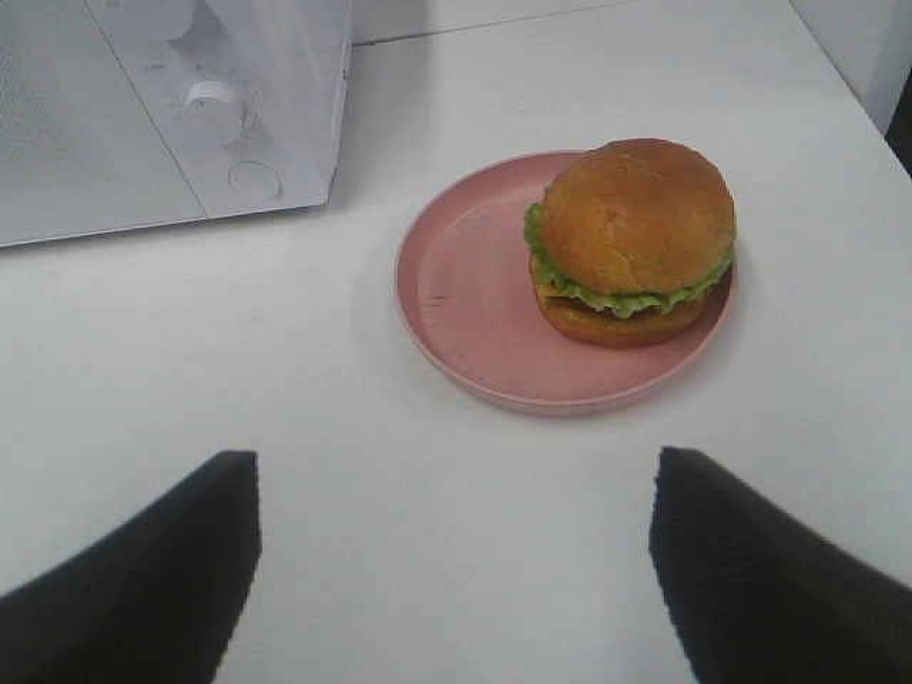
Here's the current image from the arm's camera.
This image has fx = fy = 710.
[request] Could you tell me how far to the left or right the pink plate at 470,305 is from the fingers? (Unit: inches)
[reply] Right 0.6 in.
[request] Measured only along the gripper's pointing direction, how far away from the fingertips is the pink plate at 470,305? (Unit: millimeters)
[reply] 326 mm.
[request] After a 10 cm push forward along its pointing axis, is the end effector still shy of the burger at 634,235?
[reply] Yes.
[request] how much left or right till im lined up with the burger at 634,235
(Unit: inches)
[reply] Right 3.7 in.
